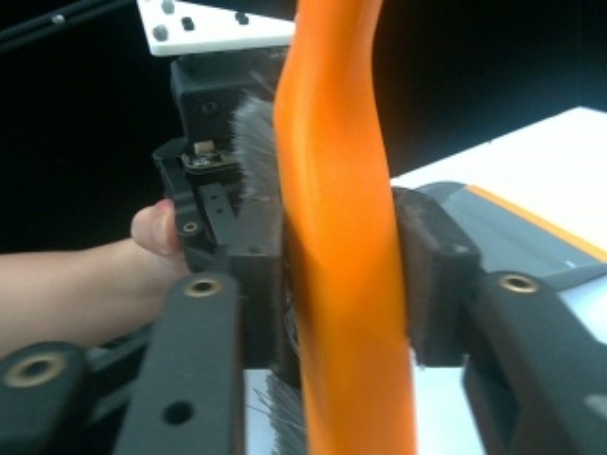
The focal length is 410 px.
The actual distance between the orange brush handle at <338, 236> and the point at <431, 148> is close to 1190 millimetres.
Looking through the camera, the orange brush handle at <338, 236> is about 84 millimetres away.
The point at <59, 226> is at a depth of 1034 millimetres.
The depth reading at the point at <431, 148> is 1193 millimetres.
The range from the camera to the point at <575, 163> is 413 millimetres.
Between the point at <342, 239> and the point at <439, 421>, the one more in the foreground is the point at <342, 239>.
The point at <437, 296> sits 76 millimetres from the camera.
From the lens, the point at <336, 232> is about 84 millimetres away.
